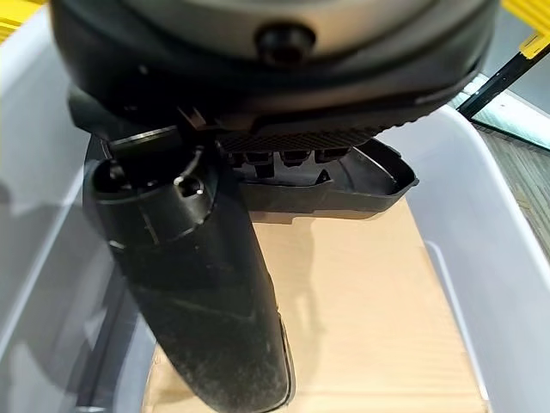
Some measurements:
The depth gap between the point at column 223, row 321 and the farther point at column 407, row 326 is 15.1 centimetres.
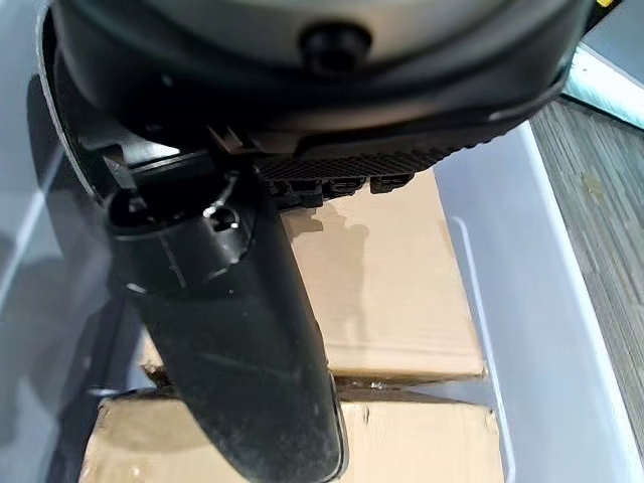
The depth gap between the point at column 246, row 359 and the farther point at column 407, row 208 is 23.1 centimetres.
